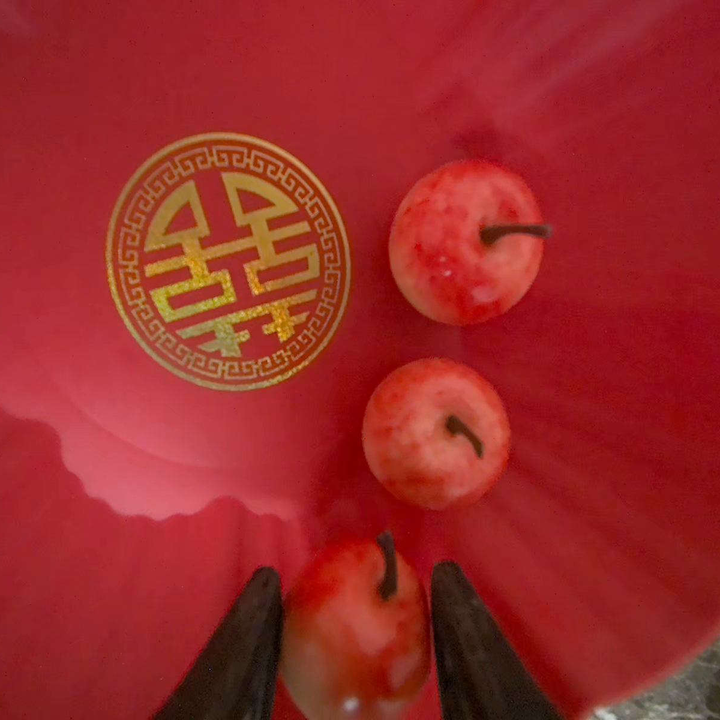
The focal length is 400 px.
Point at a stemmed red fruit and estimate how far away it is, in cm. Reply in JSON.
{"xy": [467, 231], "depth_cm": 8.5}
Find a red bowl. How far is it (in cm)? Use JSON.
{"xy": [43, 496], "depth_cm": 9.8}
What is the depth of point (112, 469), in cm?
10.6
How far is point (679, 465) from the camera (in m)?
0.092
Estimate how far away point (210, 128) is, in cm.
9.8
